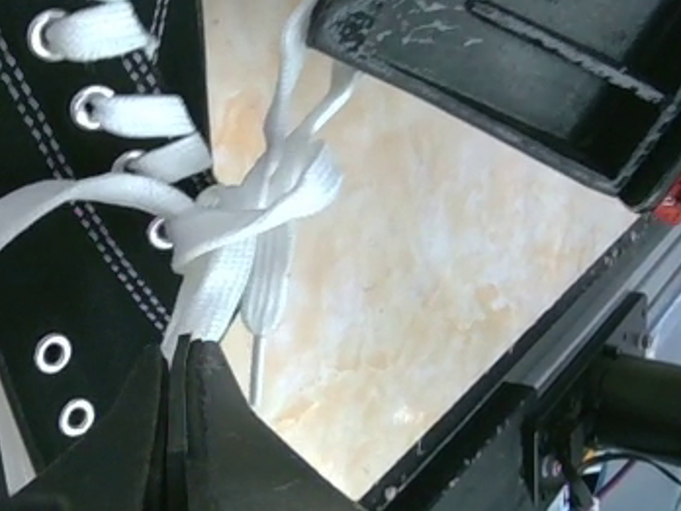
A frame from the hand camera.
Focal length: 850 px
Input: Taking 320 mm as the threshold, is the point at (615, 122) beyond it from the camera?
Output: No.
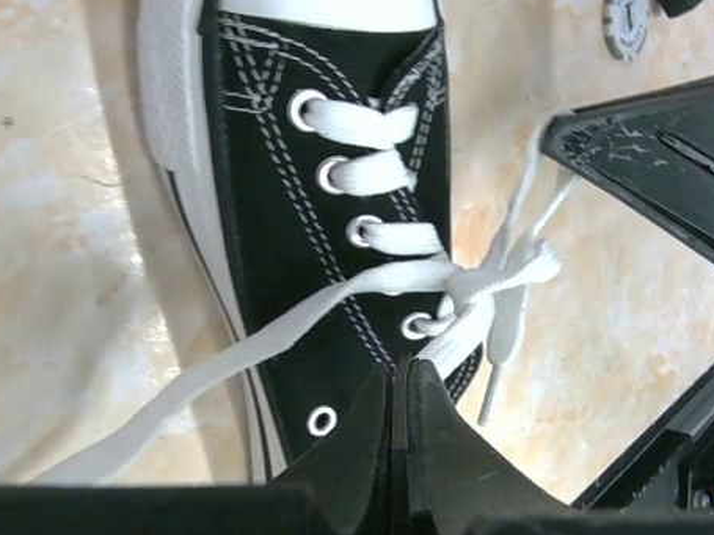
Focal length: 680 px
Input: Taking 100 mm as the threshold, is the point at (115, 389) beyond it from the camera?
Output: Yes.
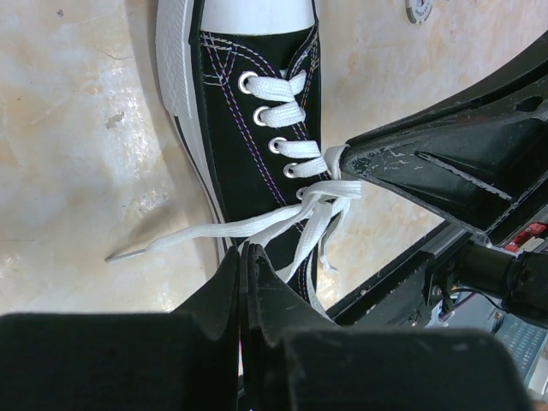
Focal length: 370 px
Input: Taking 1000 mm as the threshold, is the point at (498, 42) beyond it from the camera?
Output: No.
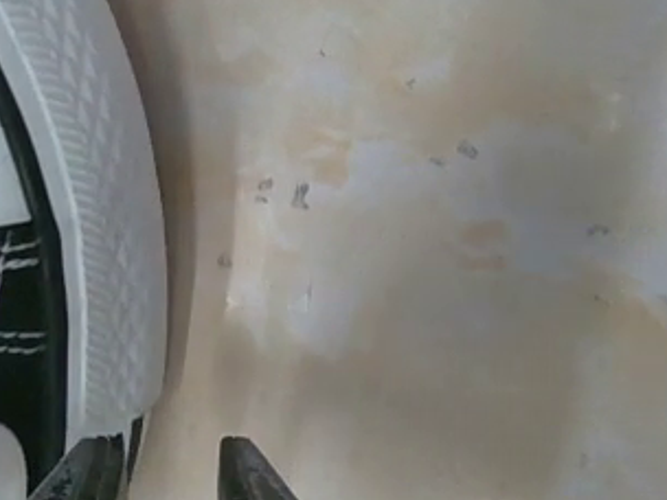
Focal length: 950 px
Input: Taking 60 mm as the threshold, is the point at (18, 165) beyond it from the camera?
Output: Yes.
